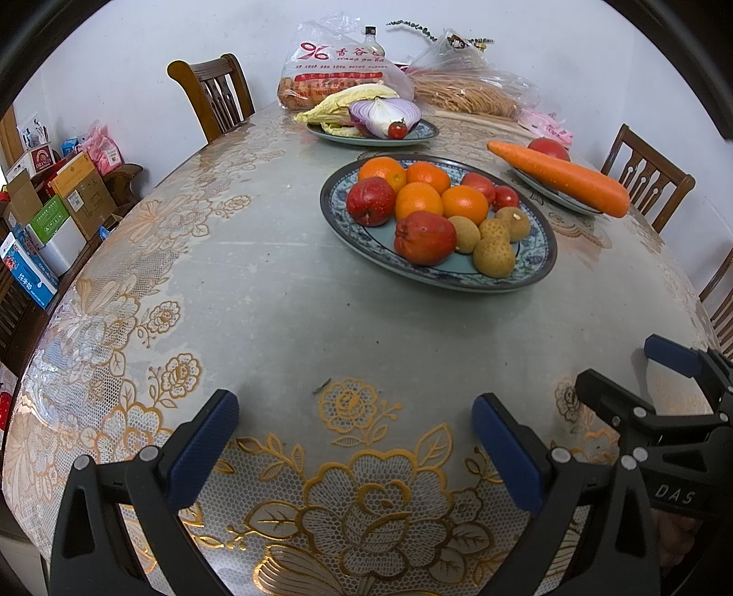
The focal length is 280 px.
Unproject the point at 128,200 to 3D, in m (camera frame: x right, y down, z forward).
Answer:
(-1.248, -0.624, 1.081)

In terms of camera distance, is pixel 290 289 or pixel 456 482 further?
pixel 290 289

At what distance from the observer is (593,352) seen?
0.420 ft

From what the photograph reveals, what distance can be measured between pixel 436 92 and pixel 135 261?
632 mm

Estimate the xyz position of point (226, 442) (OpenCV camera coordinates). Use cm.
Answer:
(-4.9, 4.9, 9.1)

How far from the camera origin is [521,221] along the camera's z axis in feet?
0.518

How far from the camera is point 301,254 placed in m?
0.172

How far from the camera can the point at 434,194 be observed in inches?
6.32

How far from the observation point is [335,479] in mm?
96

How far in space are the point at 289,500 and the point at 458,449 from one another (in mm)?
72

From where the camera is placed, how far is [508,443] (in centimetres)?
7.3

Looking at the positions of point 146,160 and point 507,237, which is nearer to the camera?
point 507,237

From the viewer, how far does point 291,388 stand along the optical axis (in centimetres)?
11.9

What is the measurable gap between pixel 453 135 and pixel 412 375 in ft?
1.342

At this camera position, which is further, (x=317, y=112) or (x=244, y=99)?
(x=244, y=99)

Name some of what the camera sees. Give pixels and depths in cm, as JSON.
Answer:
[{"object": "blue patterned plate", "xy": [534, 270], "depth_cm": 14.4}, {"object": "halved red onion", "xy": [383, 114], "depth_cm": 26.1}]

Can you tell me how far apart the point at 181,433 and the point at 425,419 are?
9.5cm

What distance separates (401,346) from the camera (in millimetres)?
133
